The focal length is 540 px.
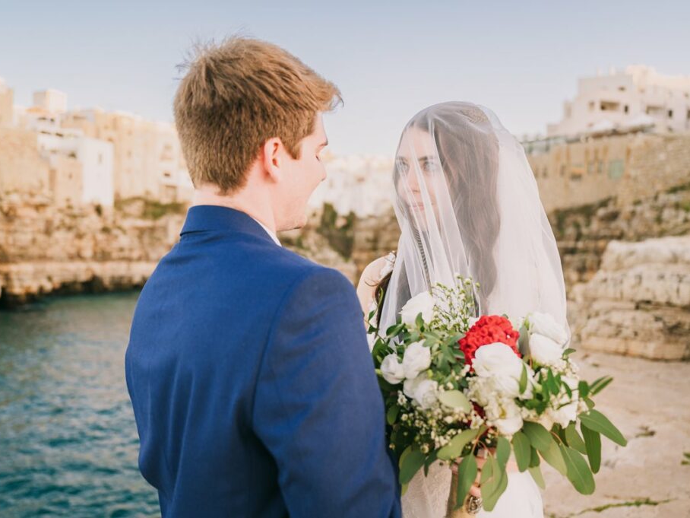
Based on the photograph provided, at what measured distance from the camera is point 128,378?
1747mm

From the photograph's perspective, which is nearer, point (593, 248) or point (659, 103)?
point (593, 248)

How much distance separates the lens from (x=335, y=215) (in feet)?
173

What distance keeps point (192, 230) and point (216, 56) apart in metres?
0.46

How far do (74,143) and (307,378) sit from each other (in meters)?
48.1

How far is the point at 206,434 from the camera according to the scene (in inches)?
49.4

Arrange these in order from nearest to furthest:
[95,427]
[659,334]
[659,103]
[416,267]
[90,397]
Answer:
[416,267] → [659,334] → [95,427] → [90,397] → [659,103]

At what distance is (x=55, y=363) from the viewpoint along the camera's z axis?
20275 millimetres

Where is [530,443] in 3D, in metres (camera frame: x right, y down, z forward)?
(0.55, 0.55, 1.64)

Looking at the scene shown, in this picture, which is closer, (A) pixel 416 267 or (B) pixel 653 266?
(A) pixel 416 267

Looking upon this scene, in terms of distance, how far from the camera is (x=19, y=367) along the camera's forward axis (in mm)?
19529

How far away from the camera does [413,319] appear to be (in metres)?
1.90

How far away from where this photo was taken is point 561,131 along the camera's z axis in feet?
148

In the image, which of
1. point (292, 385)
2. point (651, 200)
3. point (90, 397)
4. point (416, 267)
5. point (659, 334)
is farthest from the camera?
point (651, 200)

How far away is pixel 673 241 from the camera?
10.7 m

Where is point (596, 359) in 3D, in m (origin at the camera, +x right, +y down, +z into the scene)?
(4.28, 1.70, 9.33)

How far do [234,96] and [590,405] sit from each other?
57.2 inches

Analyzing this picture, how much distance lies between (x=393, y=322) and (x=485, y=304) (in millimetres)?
472

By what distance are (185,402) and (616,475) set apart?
426 cm

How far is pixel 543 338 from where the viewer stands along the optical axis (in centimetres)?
172

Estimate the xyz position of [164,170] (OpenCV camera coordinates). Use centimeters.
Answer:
(-1724, -842, 5123)

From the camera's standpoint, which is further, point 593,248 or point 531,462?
point 593,248

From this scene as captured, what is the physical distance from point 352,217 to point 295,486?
51.8 metres
